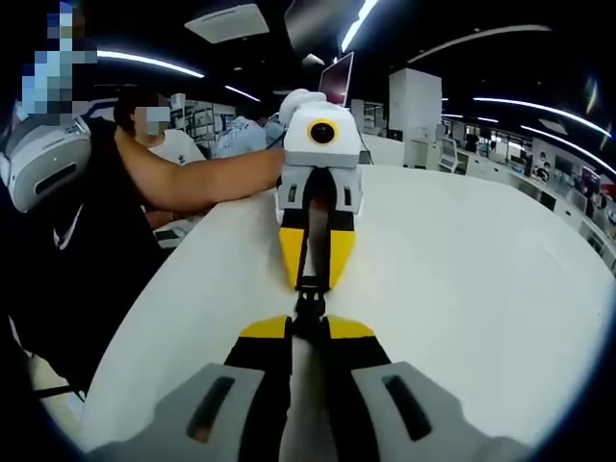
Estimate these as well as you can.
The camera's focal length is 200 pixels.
Along the viewing direction, how far away is the buckle at pixel 308,299?
Answer: 5.7 inches, roughly.
Any idea how far the buckle at pixel 308,299 is from the screen at pixel 339,77?
Answer: I get 32.3 inches.
Who is nearer to the camera, the screen at pixel 339,77 or the spot at 166,273?
Answer: The spot at 166,273 sits closer.
Has the spot at 202,74 got more than 63 inches of space between it and the camera?
Answer: yes
How far from the spot at 404,74 is the spot at 295,143?
Answer: Looks like 209.2 inches.
What's the depth of the spot at 372,124 in this frame?
Answer: Its depth is about 198.7 inches.
Give the depth of the spot at 404,74 relative to the camera.
Answer: I'd estimate 131.4 inches.
Can you tell how far the spot at 188,290 is from the camera?
Answer: The depth is 5.9 inches.
